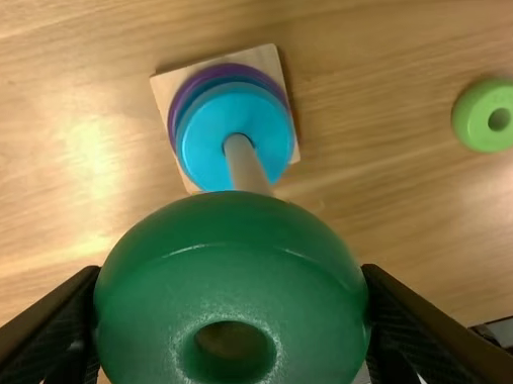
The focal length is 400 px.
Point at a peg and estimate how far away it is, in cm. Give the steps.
Location: (247, 164)
Edge pixels: (231, 173), (259, 162)
Span in the image = √((259 − 231)² + (173 − 162)²) = 30 px
True span ≈ 1.3 cm
Depth = focal length × true span ÷ span in the image = 400 × 1.3 ÷ 30 = 17.3 cm
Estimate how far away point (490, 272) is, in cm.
34.8
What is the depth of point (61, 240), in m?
0.30
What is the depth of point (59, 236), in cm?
30.2
